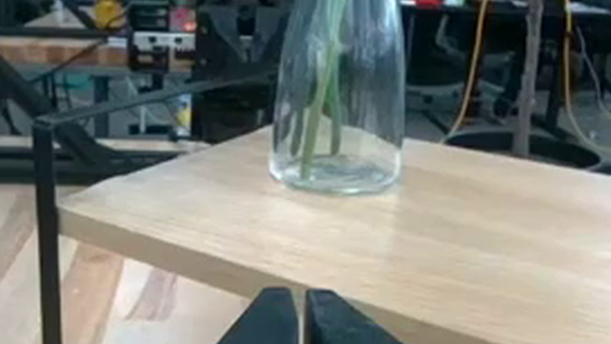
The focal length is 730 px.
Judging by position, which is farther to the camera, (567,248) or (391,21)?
(391,21)

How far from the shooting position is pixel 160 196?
29.3 cm

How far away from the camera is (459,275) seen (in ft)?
0.798

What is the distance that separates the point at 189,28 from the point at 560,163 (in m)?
0.324

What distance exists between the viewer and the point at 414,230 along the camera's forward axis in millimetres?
278

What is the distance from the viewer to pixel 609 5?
4.637 m

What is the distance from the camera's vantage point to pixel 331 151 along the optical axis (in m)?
0.310

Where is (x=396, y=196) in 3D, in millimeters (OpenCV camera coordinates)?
(38, 11, 315)

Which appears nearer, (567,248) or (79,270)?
(567,248)

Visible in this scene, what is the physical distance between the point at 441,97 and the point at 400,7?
4145 mm

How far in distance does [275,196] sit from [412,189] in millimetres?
62

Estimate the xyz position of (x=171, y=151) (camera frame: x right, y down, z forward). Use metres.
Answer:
(-0.145, -0.022, 0.779)

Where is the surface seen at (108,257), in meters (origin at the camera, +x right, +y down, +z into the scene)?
(-0.157, 0.068, 0.571)

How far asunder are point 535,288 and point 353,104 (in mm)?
108

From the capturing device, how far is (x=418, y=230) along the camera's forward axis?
0.279 metres

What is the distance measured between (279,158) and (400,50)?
68 mm

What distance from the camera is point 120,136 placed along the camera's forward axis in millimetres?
896

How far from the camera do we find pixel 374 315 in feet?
0.717

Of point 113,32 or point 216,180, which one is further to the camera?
point 113,32

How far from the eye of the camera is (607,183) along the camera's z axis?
352mm

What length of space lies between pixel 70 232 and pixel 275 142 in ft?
0.323

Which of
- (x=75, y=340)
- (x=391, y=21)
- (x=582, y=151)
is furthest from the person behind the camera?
(x=582, y=151)

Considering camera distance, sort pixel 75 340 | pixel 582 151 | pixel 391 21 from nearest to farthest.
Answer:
pixel 391 21, pixel 75 340, pixel 582 151
